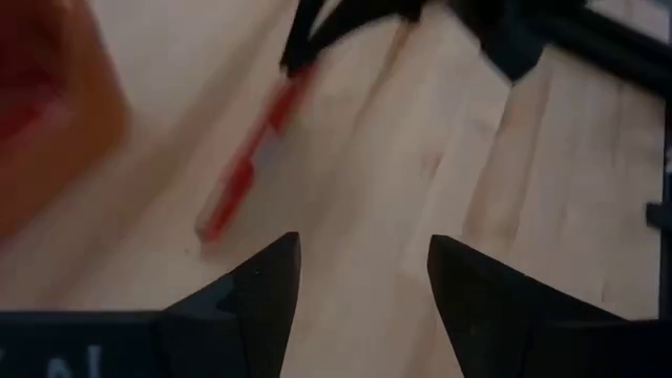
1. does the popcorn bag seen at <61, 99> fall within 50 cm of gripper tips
Yes
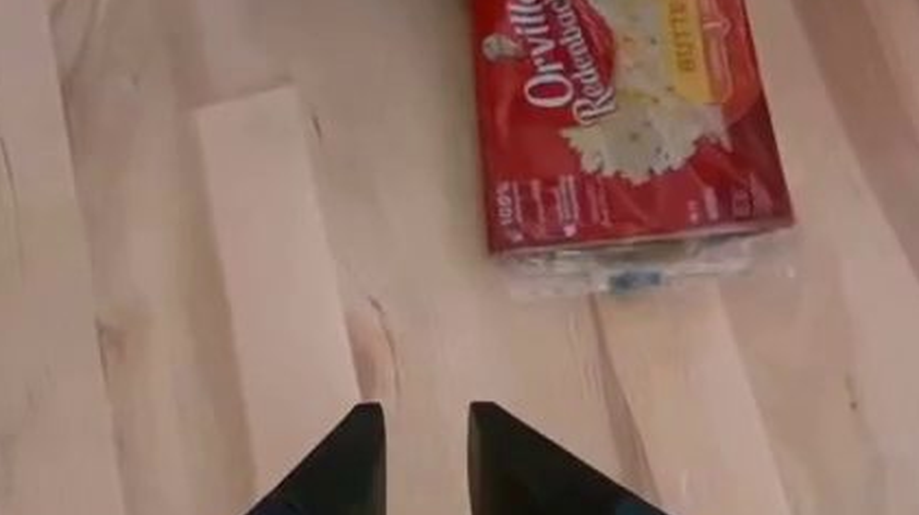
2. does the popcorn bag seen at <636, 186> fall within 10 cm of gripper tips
No
